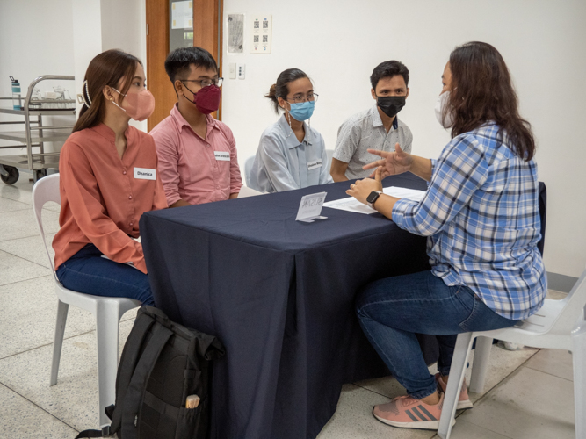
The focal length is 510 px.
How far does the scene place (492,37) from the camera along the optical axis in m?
3.32

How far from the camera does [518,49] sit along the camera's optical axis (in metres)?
3.23

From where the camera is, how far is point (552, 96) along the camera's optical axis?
10.2ft

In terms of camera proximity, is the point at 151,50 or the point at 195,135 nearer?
the point at 195,135

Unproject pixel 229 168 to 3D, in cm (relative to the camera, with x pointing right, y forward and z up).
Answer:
(-31, 250, 25)

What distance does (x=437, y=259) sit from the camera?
60.4 inches

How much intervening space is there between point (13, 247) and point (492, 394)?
3.15 m

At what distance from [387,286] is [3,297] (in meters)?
2.13

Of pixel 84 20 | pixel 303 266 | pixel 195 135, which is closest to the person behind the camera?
pixel 303 266

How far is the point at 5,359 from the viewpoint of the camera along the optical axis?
206cm

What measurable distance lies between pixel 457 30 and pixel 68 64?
4588 mm

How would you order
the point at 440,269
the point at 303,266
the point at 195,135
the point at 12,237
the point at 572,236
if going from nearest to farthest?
1. the point at 303,266
2. the point at 440,269
3. the point at 195,135
4. the point at 572,236
5. the point at 12,237

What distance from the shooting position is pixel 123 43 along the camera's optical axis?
17.2ft

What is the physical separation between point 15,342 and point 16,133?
14.1ft

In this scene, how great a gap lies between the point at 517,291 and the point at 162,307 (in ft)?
3.38

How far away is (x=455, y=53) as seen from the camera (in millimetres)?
1496

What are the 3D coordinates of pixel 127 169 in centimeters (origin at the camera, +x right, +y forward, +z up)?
(-59, 183, 18)

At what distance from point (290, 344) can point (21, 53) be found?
6787 millimetres

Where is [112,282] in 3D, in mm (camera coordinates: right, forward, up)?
(-567, 1616, -198)

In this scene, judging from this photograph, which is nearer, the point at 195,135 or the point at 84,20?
the point at 195,135

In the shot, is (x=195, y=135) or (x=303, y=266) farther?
(x=195, y=135)

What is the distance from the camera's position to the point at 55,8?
19.8ft

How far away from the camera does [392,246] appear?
1.61m
